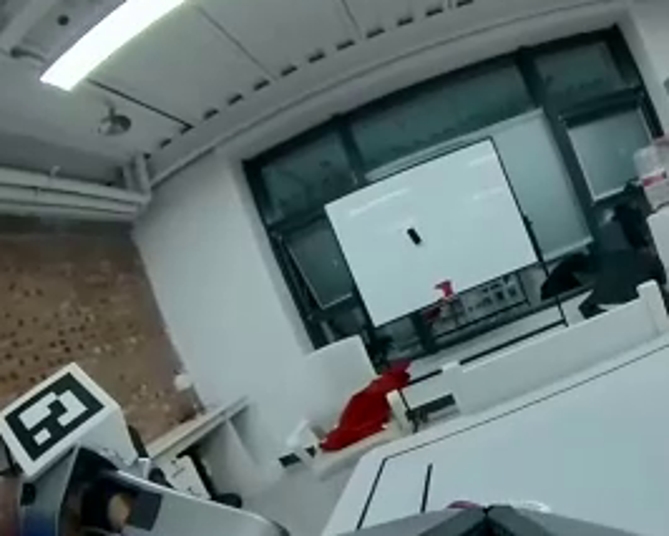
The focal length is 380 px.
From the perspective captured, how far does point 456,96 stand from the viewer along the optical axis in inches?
120.17

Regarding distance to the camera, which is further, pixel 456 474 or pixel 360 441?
pixel 360 441

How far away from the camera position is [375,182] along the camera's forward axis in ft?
8.174

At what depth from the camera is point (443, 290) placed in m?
2.341

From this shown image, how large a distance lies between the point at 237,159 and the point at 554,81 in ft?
9.129

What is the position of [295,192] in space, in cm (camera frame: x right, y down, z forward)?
(-34.9, -65.2, 350.7)

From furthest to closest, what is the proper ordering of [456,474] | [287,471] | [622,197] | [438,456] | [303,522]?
[287,471], [622,197], [303,522], [438,456], [456,474]

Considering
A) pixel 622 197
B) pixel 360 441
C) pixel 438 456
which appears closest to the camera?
pixel 438 456

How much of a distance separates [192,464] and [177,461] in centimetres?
17.0

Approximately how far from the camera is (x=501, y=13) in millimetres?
2529

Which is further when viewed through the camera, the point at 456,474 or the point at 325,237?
the point at 325,237

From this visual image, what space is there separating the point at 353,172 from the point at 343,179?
0.359 ft

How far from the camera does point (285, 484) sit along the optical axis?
279.3cm

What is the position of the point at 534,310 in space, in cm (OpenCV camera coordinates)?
(161.3, 32.9, 281.5)

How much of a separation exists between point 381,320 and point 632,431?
87.77 inches

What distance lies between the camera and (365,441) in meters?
1.703

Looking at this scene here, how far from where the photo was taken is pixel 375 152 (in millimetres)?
3261

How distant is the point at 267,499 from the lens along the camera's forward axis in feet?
8.681

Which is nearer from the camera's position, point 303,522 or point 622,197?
point 303,522

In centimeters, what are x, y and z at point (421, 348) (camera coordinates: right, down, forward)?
(71.4, 68.5, 317.2)

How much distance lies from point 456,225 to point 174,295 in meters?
2.489

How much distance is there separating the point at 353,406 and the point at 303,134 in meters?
2.439

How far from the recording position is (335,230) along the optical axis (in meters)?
2.573
